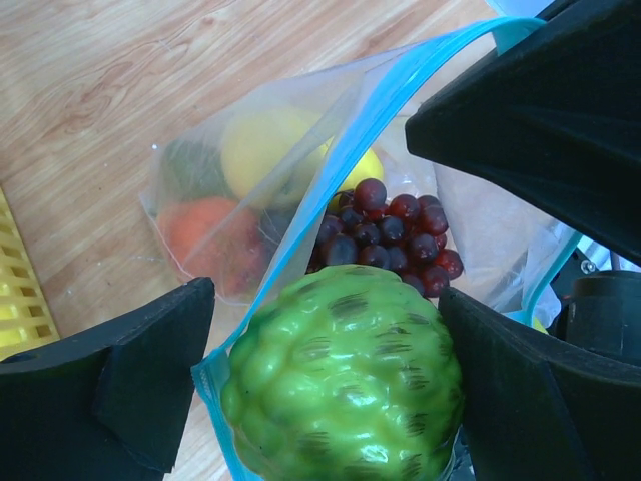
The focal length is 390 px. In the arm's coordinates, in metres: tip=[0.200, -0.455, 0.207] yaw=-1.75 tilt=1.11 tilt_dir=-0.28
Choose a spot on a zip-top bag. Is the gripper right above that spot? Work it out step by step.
Zip-top bag: at (200, 170)
Going straight down, the gripper lands at: (324, 292)
Error right in the image ≈ -0.075 m
Error up in the image ≈ 0.117 m
Image right, in the arm's axes = (cos(yaw), sin(yaw)) = (cos(-1.75), sin(-1.75)) = (-0.178, -0.984)
Image up, in the arm's axes = (-sin(yaw), cos(yaw)) = (0.984, -0.178)
Move = error right × image right + error up × image up = -0.075 × (-0.178, -0.984) + 0.117 × (0.984, -0.178) = (0.128, 0.053) m
Target = tip + move = (0.200, -0.455) + (0.128, 0.053) = (0.328, -0.402) m
Distance to move = √(0.128² + 0.053²) = 0.139 m
Lined up (within 0.02 m)? 0.139 ≥ 0.02, so no
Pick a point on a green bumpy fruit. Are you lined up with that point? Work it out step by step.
Green bumpy fruit: at (341, 351)
Going straight down, the gripper lands at: (324, 292)
Error right in the image ≈ -0.004 m
Error up in the image ≈ -0.020 m
Image right, in the arm's axes = (cos(yaw), sin(yaw)) = (cos(-1.75), sin(-1.75)) = (-0.178, -0.984)
Image up, in the arm's axes = (-sin(yaw), cos(yaw)) = (0.984, -0.178)
Move = error right × image right + error up × image up = -0.004 × (-0.178, -0.984) + (-0.020) × (0.984, -0.178) = (-0.019, 0.007) m
Target = tip + move = (0.200, -0.455) + (-0.019, 0.007) = (0.181, -0.448) m
Distance to move = √((-0.019)² + 0.007²) = 0.02025 m
Lined up (within 0.02 m)? 0.02025 ≥ 0.02, so no
